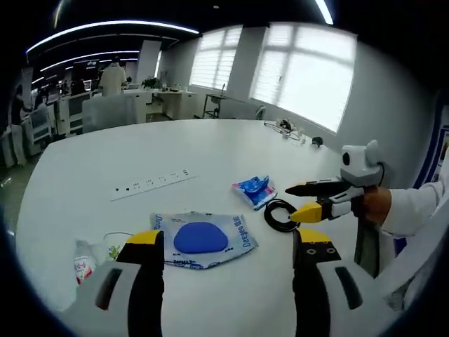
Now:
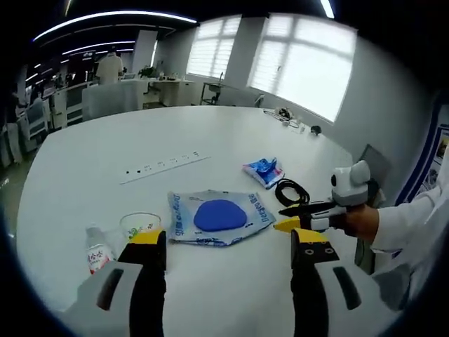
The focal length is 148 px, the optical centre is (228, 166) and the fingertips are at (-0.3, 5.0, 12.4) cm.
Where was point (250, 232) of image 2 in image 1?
[230, 257]
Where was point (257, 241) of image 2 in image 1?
[237, 265]
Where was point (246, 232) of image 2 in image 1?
[225, 257]
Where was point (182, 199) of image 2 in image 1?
[163, 220]
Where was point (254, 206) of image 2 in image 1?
[237, 229]
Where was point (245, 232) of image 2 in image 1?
[224, 257]
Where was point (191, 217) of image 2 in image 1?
[171, 239]
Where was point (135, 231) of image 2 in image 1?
[115, 248]
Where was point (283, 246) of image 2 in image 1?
[264, 271]
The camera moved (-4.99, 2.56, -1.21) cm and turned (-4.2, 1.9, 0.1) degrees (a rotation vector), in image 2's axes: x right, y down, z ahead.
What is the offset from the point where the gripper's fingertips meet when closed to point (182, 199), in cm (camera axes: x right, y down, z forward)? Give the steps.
Same point in image 1: (163, 220)
Lens distortion: too large to triangulate
Depth ≈ 29.6 cm
Right of the camera ≈ -9.8 cm
Down from the camera ≈ 6.8 cm
Offset = (right, down, depth) - fingertips = (-9.8, 6.8, 29.6) - (-0.3, 5.0, 12.4) = (-9.5, 1.8, 17.2) cm
Between the fingers? no
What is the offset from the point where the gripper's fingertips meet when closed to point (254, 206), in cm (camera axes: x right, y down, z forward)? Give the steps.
Same point in image 1: (237, 229)
Lens distortion: small
With the camera's turn undone = (237, 229) rotated by (4.2, -1.9, -0.1) degrees = (232, 216)
Parallax in x = 232 - 254 = -22 px
Pixels from centre = 232 - 228 = 4 px
Depth = (focal length × move right - pixels from centre × move ahead) / parallax = (148 × (-4.99) - 4 × (-1.21)) / (-22) = (-738.52 - (-4.84)) / (-22) = -733.68 / (-22) = 33.3 cm
Right of the camera ≈ 6.0 cm
Down from the camera ≈ 9.1 cm
Offset = (right, down, depth) - fingertips = (6.0, 9.1, 33.3) - (-0.3, 5.0, 12.4) = (6.3, 4.1, 20.9) cm
Between the fingers? no
